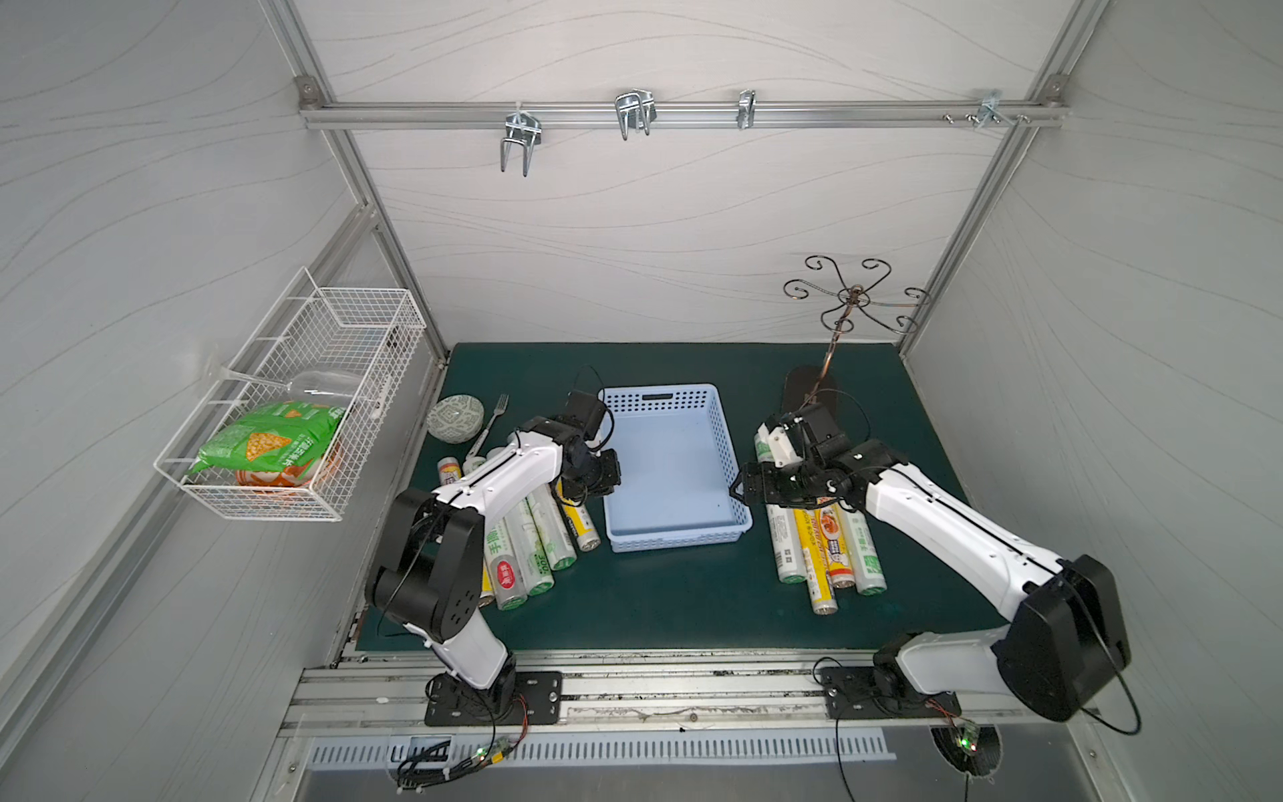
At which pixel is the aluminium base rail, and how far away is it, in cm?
(602, 691), 75.9 cm
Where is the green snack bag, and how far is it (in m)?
(277, 443), 0.551 m
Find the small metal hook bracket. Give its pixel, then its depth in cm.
(990, 107), 78.4 cm
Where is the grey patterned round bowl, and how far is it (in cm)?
(452, 419), 106.4 cm
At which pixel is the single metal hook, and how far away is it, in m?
(745, 117), 0.794 m
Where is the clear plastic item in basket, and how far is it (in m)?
(325, 387), 0.637 m
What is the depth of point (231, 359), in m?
0.609
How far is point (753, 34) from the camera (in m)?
0.756
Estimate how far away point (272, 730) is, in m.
0.711
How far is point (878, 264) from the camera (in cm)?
93.4
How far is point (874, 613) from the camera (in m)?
0.835
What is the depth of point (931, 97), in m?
0.833
